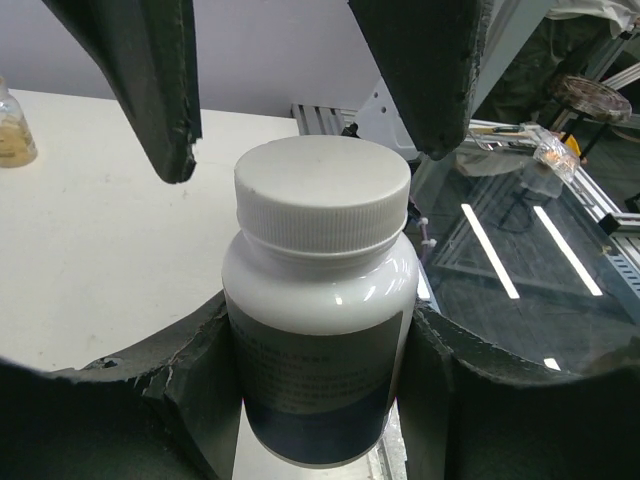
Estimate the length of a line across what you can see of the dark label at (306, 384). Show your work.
Real size ~ 4.0 cm
Opposite edges: (242, 380), (388, 390)
Size in pixels = sqrt((388 - 242)**2 + (390 - 380)**2) = 146 px
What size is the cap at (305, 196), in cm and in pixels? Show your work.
Real size ~ 3.6 cm
Opposite edges: (236, 196), (407, 196)
Size in pixels = 407 - 236 = 171 px
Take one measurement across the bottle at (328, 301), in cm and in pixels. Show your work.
Real size ~ 4.6 cm
Opposite edges: (224, 289), (411, 312)
Size in pixels = sqrt((411 - 224)**2 + (312 - 289)**2) = 188 px
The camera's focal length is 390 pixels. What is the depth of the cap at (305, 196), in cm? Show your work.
Distance from the camera = focal length * real size / size in pixels = 390 * 3.6 / 171 = 8.2 cm
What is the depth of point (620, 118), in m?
1.522
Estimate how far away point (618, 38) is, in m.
2.031
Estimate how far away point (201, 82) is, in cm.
64.7
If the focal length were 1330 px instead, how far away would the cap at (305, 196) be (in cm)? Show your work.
Distance from the camera = focal length * real size / size in pixels = 1330 * 3.6 / 171 = 28.0 cm
